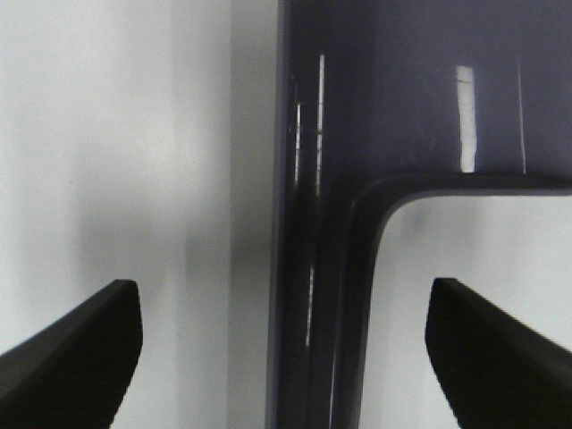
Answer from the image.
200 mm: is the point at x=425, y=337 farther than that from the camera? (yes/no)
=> No.
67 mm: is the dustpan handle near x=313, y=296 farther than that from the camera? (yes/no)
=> Yes.
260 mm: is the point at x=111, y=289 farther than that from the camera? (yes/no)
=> No.
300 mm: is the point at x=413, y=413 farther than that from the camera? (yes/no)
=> No.
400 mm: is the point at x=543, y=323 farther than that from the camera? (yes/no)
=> No.
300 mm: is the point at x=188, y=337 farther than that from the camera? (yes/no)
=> No.
